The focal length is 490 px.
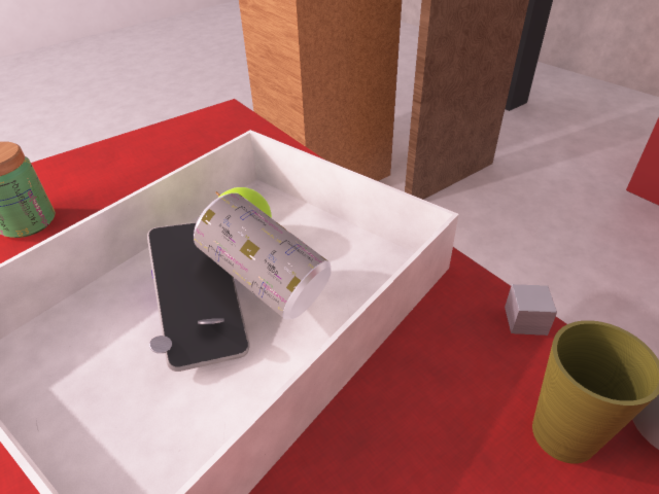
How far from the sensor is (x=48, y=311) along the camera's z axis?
0.505 m

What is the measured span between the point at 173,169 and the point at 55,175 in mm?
170

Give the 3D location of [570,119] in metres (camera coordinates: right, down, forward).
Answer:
(1.119, -0.589, 2.273)

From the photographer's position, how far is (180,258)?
0.486 meters

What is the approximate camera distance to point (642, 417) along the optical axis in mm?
364

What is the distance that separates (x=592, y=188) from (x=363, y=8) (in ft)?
3.581

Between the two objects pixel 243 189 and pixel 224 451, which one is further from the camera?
pixel 243 189

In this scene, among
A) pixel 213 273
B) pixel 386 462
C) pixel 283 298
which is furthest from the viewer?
pixel 213 273

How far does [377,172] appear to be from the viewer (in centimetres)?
189.5

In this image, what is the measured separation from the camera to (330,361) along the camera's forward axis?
0.387m

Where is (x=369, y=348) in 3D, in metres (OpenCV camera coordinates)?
(0.036, 0.092, 0.445)

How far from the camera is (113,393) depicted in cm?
43.0

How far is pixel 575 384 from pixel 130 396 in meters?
0.352

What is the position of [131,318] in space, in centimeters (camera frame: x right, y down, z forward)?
(-20.0, 7.2, 49.5)

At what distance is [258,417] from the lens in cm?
33.1

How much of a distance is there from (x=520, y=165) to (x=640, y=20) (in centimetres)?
109.1

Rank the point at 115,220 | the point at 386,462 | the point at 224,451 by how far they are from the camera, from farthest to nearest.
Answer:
the point at 115,220 > the point at 386,462 > the point at 224,451

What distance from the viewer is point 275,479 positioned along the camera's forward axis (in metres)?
0.373

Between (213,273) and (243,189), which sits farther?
(243,189)

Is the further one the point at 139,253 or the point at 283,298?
the point at 139,253

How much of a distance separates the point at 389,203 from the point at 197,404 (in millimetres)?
284

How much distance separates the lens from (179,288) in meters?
0.468

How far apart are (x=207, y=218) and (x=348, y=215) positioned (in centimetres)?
20.2
